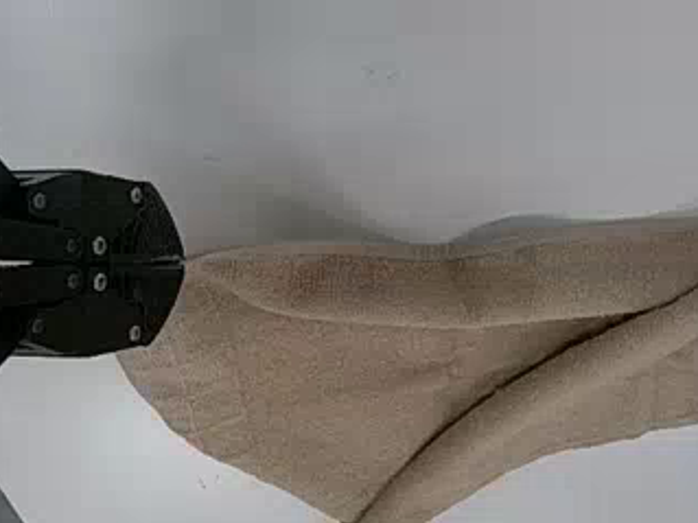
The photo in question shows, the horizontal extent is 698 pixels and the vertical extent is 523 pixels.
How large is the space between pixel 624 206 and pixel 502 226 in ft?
0.272

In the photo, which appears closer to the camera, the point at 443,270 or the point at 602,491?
the point at 443,270

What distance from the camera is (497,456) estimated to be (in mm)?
323

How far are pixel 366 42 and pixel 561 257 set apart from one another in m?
0.180

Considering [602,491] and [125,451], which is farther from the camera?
[602,491]

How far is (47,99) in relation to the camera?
29.8 centimetres

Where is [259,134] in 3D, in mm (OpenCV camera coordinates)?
(-58, -82, 306)

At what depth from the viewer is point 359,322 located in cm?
28.9

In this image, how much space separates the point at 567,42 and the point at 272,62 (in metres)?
0.183

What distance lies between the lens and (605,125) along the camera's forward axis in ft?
1.000

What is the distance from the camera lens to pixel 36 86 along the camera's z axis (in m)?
0.296

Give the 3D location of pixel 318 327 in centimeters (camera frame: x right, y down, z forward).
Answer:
(-1.9, 4.0, 28.9)

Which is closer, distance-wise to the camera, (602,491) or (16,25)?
(16,25)

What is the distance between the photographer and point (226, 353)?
0.941ft

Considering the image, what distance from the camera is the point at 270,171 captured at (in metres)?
0.313

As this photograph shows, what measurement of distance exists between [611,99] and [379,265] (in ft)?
0.592

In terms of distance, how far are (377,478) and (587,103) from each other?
0.927ft

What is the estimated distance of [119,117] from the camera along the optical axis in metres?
0.302

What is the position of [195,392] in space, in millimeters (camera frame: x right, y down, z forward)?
(-96, 82, 296)

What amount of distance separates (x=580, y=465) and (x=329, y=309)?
268 millimetres

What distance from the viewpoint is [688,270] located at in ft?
0.947
